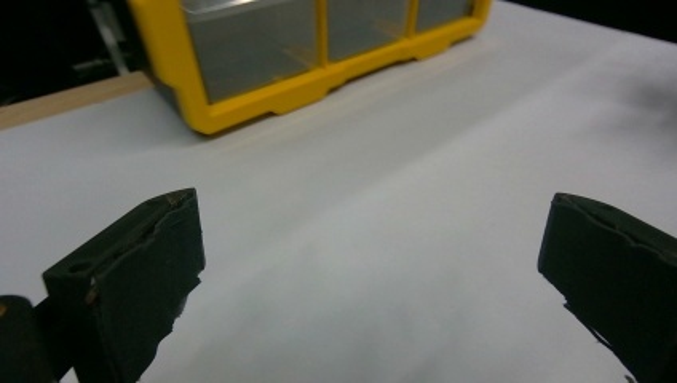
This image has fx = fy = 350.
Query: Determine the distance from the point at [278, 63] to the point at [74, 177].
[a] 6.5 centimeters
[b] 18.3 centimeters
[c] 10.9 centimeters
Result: b
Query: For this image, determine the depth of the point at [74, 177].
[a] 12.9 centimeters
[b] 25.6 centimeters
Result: b
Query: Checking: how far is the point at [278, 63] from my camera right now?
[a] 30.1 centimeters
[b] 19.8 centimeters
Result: a
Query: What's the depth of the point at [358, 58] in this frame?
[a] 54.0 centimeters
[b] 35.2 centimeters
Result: b
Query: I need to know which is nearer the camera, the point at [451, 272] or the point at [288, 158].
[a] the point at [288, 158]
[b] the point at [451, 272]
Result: b
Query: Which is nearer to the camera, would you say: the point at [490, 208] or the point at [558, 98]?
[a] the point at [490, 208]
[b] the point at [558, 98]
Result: a
